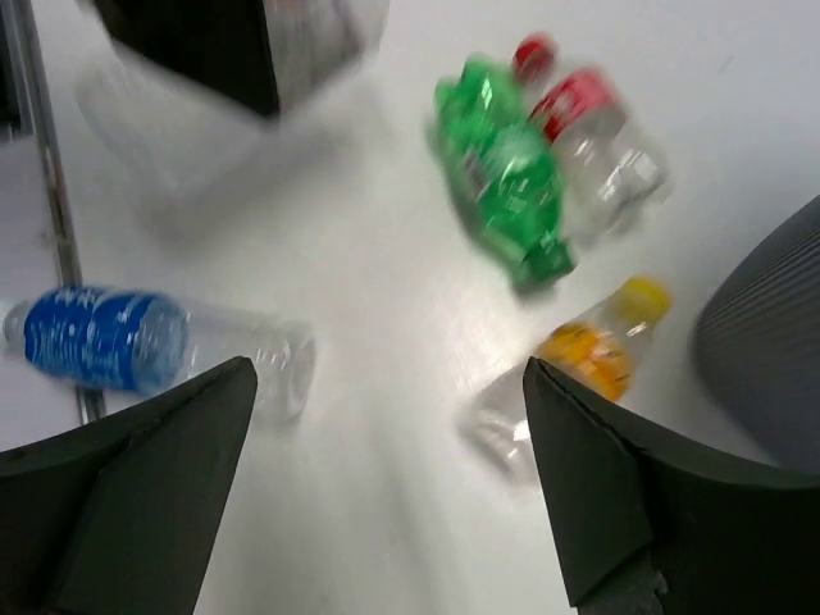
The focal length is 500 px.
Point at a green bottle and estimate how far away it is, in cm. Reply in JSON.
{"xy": [496, 156], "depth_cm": 31.5}
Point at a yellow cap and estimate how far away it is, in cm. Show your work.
Location: (645, 300)
Edges: (626, 282), (661, 317)
Size in pixels = √((661 - 626)² + (317 - 282)²) = 49 px
True size ≈ 3.1 cm
Distance from the camera = focal length × true size / size in pixels = 500 × 3.1 / 49 = 31.6 cm
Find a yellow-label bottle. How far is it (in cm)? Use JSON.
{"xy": [598, 346], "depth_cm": 28.1}
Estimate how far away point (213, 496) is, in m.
0.12
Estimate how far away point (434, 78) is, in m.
0.40
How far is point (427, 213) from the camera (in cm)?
37.0
